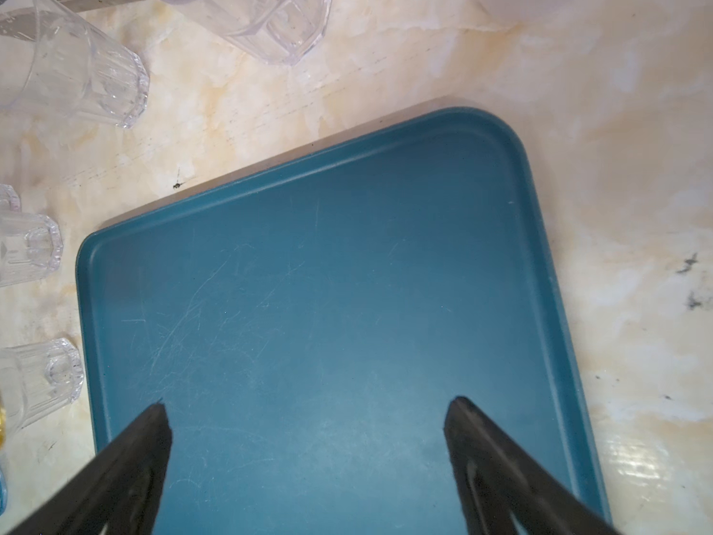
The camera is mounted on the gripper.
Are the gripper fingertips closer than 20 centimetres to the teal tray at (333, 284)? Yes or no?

yes

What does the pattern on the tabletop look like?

It has a cream and tan marbled pattern with a few dark marks.

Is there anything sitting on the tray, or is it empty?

The visible part of the tray is empty, with nothing resting on it.

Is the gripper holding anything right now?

No, its two dark fingers are apart with nothing between them.

